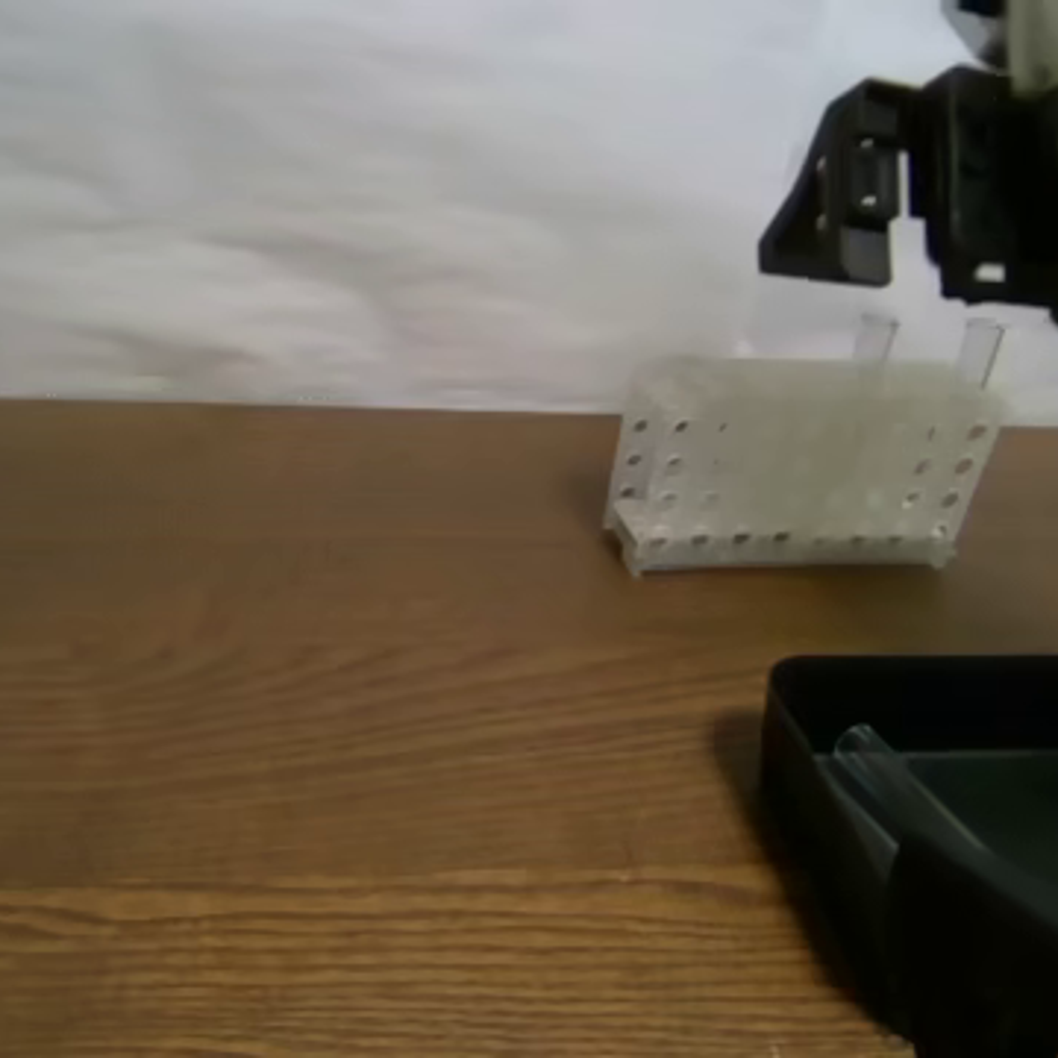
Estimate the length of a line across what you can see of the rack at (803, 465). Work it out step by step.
Actual size: about 10.2 cm
Edges: (800, 362), (806, 561)
Apparent size = sqrt((806 - 800)^2 + (561 - 362)^2) = 199 px
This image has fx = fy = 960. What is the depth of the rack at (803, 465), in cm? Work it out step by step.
Depth = focal length * actual size / apparent size = 960 * 10.2 / 199 = 49.2 cm
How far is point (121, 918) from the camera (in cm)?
28.9
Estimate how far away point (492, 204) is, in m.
0.576
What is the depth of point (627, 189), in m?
0.578
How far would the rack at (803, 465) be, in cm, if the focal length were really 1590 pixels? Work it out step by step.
Depth = focal length * actual size / apparent size = 1590 * 10.2 / 199 = 81.5 cm
